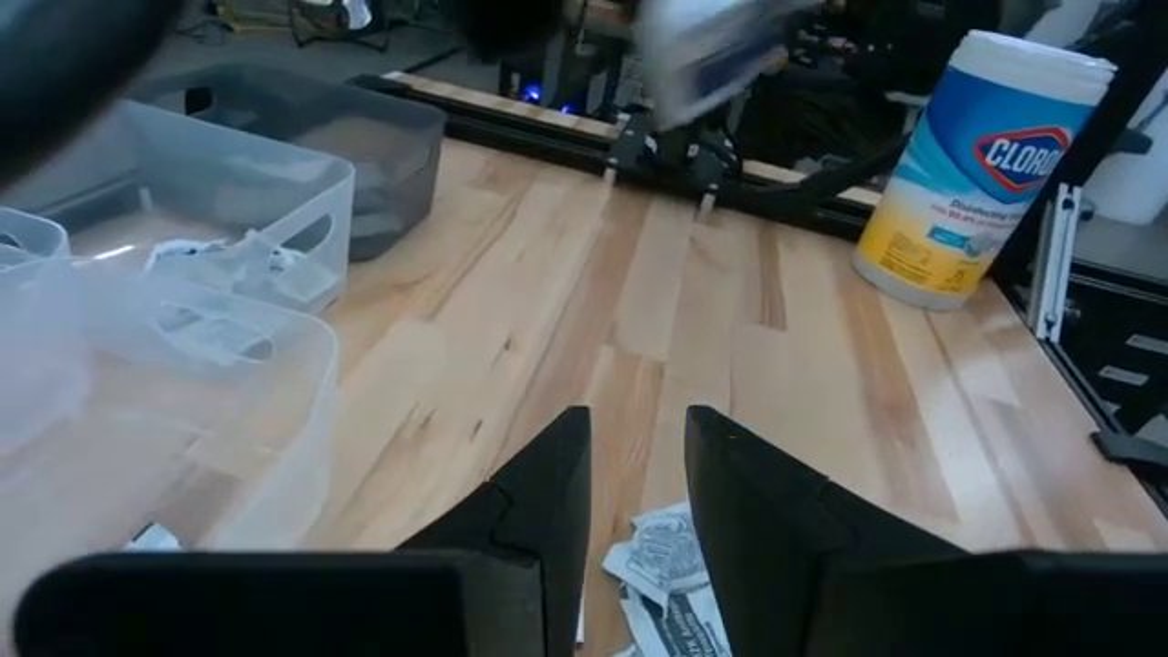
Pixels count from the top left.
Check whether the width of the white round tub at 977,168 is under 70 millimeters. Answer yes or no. No.
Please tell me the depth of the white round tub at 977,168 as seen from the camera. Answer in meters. Roughly 0.449 meters.
